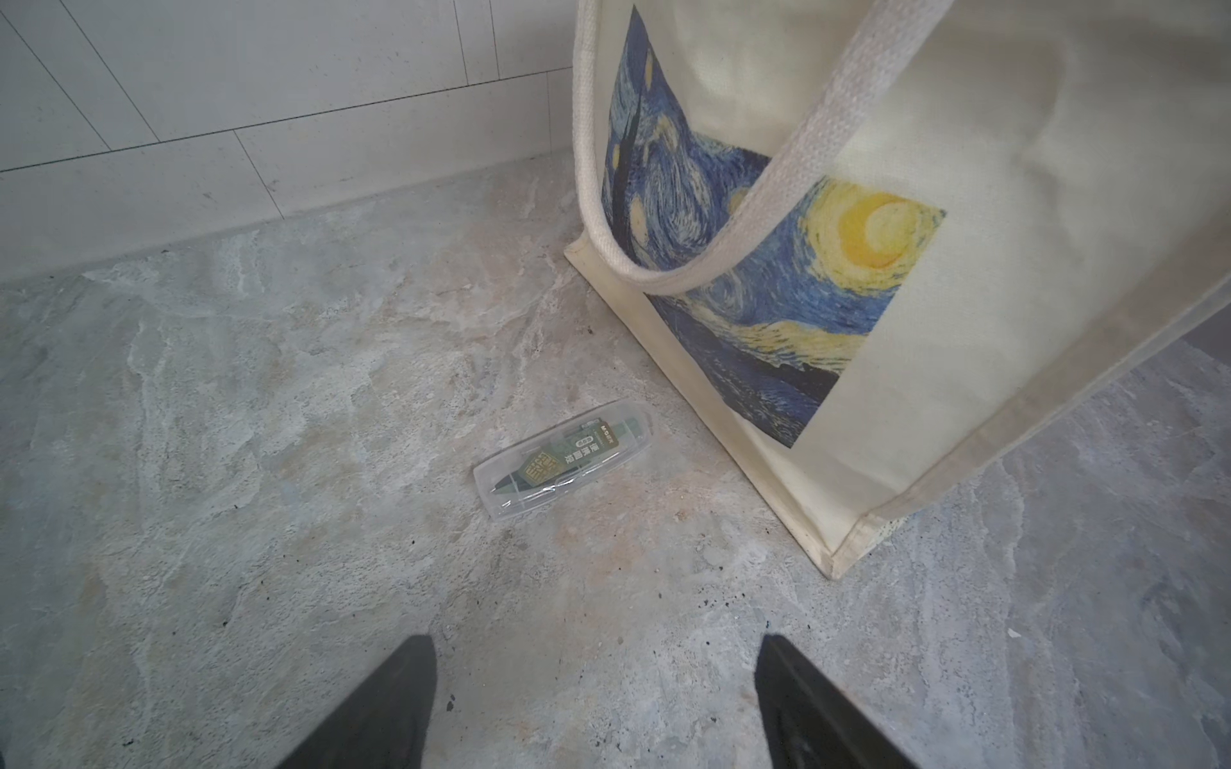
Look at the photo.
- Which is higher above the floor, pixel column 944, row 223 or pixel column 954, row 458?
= pixel column 944, row 223
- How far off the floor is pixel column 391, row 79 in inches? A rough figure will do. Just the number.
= 3
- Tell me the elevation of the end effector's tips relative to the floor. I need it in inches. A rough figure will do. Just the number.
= 7
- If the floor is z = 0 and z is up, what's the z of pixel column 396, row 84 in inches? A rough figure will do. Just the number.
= 3
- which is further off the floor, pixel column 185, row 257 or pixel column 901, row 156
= pixel column 901, row 156
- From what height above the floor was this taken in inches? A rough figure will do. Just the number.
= 11
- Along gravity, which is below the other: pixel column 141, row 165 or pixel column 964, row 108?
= pixel column 141, row 165
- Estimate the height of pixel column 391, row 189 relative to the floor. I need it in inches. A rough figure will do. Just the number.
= 0
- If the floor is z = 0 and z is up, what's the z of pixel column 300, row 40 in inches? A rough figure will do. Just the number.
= 5
